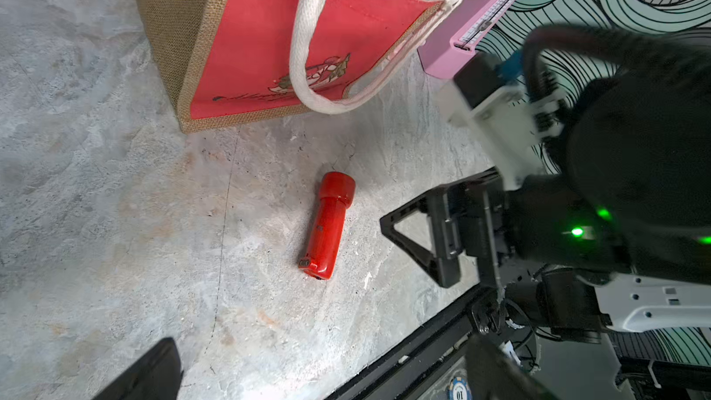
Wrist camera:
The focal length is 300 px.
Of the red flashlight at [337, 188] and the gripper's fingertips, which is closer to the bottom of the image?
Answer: The gripper's fingertips are closer to the bottom edge than the red flashlight at [337, 188].
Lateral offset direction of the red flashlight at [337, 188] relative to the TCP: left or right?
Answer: From what I can see, right.
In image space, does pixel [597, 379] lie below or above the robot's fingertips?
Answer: In the photo, pixel [597, 379] is below the robot's fingertips.
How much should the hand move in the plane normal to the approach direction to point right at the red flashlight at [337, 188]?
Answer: Shift 0.020 meters right and 0.086 meters down.
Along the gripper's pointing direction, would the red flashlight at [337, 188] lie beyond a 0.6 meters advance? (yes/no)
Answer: No
